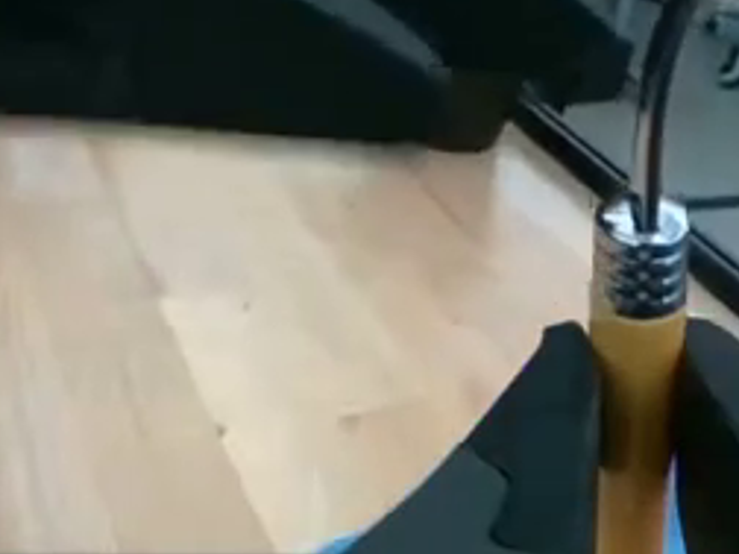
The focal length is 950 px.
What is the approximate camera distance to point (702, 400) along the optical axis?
0.274ft

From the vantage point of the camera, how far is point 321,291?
469 mm

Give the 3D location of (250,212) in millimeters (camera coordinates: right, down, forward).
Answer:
(-61, -35, 523)

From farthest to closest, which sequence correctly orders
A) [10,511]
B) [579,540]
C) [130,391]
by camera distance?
[130,391] > [10,511] > [579,540]

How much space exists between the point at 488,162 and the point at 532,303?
0.160 meters

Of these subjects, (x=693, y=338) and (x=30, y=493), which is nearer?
(x=693, y=338)

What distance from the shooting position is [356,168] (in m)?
0.587

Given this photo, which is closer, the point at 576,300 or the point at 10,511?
the point at 10,511

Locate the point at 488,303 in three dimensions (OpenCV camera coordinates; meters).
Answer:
(0.062, 0.013, 0.484)

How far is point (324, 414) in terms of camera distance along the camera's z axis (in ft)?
1.304

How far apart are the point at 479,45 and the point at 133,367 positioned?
0.980ft

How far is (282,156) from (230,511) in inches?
10.96

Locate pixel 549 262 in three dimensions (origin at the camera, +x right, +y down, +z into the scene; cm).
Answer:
(10.2, -0.8, 52.9)

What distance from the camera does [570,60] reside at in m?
0.127

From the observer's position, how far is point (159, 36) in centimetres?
10.6

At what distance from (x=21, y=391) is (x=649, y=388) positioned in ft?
1.091

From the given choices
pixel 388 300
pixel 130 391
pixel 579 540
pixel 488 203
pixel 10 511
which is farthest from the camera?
pixel 488 203

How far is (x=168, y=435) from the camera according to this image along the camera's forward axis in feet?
1.235

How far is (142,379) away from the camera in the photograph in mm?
399

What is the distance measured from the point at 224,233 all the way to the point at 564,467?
0.441m

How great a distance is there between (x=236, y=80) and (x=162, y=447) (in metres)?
0.284

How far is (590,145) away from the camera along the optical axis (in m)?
0.635

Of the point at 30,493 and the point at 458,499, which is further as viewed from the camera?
the point at 30,493
